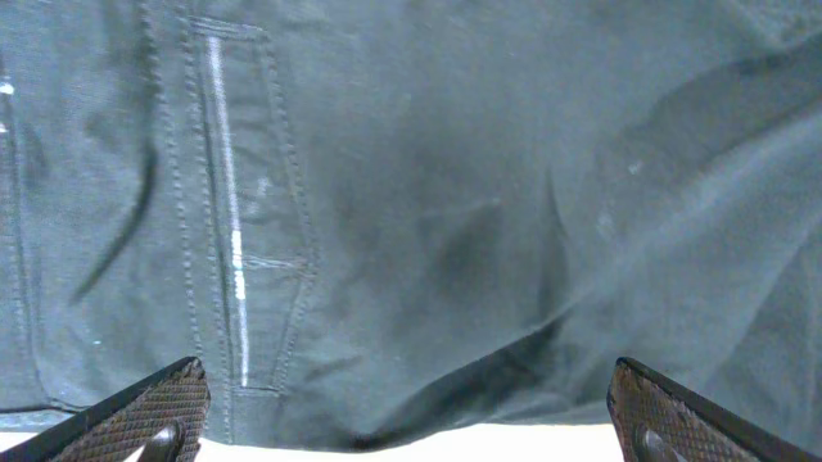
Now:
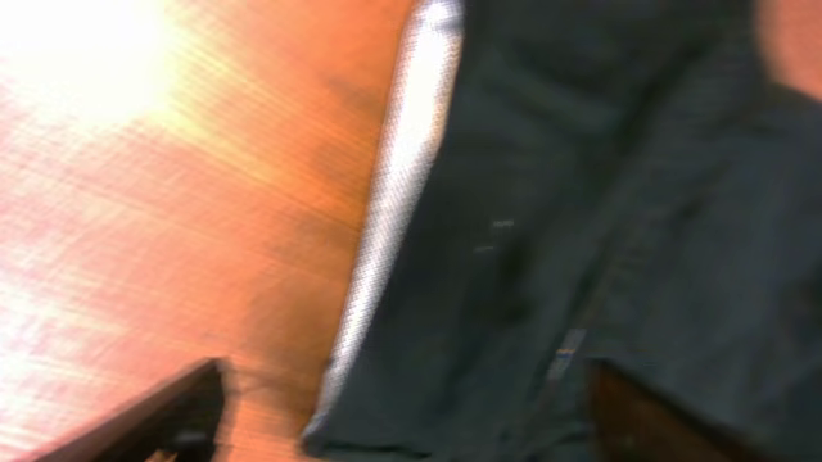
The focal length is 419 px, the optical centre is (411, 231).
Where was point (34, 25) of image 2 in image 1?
out of view
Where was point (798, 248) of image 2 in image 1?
out of view
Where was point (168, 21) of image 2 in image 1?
out of view
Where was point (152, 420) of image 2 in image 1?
on the gripper
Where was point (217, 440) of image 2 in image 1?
on the gripper
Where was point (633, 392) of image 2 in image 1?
on the gripper
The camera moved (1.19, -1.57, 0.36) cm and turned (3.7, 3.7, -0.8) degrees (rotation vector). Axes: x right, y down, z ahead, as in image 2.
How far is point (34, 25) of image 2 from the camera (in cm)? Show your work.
Same point in image 1: out of view, so can't triangulate
Depth: about 13.8 cm
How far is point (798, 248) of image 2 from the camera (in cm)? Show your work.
Same point in image 1: out of view, so can't triangulate
Depth: about 29.5 cm
